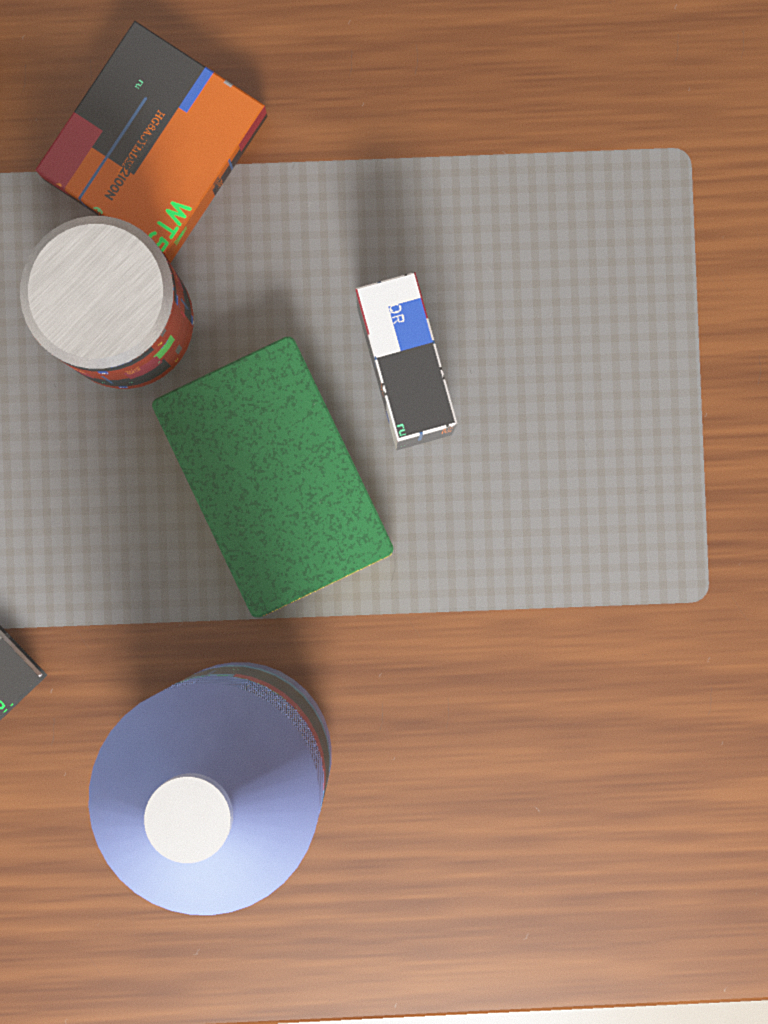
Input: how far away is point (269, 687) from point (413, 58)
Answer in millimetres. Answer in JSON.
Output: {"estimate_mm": 335}
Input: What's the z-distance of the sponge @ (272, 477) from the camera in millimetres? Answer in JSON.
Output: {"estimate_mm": 1123}
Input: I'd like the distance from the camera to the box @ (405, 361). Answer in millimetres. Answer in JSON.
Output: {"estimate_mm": 1077}
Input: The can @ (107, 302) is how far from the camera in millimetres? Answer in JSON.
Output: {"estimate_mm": 1043}
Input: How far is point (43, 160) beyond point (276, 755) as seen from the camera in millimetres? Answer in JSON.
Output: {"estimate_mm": 228}
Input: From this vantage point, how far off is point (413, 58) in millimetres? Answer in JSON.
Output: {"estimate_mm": 1169}
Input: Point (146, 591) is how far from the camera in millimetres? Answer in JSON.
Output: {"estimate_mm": 1161}
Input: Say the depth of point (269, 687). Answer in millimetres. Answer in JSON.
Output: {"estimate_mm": 1014}
